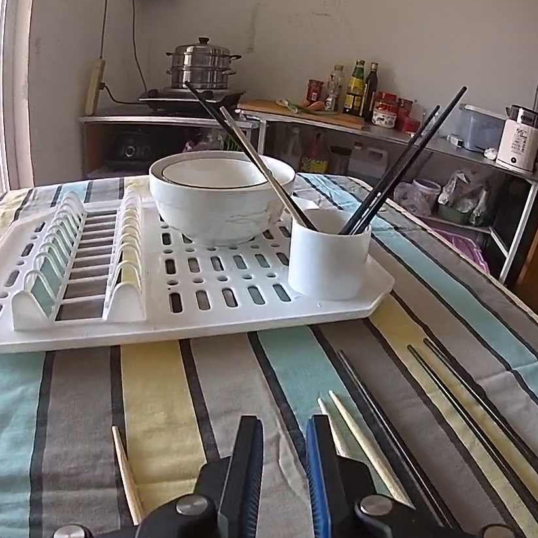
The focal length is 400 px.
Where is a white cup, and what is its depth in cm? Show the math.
Location: (327, 263)
Opposite edges: (290, 251), (367, 257)
Size in the image = √((367 - 290)² + (257 - 251)²) = 77 px
True size ≈ 6.5 cm
Distance from the camera = focal length × true size / size in the image = 400 × 6.5 / 77 = 33.8 cm
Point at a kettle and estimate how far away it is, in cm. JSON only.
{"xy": [520, 144], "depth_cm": 112.1}
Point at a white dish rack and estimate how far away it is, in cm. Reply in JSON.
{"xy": [98, 274], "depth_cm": 34.4}
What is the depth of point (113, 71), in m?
1.339
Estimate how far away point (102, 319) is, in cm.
28.1
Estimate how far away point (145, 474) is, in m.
0.198
